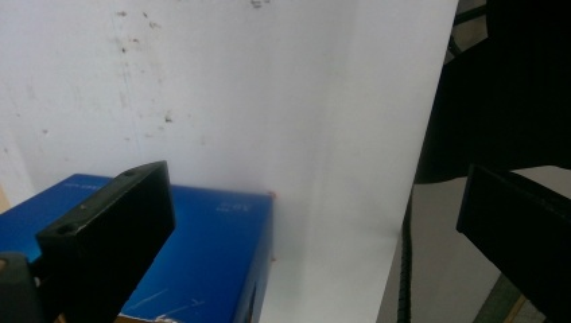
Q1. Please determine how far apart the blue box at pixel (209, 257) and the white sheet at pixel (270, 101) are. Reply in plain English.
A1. The distance of the blue box at pixel (209, 257) from the white sheet at pixel (270, 101) is about 151 mm.

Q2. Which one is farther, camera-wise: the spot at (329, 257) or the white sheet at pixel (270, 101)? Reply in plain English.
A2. In this photo, of the spot at (329, 257) and the white sheet at pixel (270, 101), the more distant one is the spot at (329, 257).

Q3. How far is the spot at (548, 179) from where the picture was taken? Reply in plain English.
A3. From where the picture was taken, the spot at (548, 179) is about 914 mm away.

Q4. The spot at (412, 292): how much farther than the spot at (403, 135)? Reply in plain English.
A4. The depth of the spot at (412, 292) exceeds that of the spot at (403, 135) by 920 mm.

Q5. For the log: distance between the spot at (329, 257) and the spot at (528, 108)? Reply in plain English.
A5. As the crow flies, the spot at (329, 257) to the spot at (528, 108) is 302 mm.

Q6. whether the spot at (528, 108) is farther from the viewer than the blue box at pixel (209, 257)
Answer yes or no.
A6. yes

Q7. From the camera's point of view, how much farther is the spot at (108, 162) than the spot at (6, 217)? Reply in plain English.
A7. The extra depth of the spot at (108, 162) over the spot at (6, 217) is 67 mm.

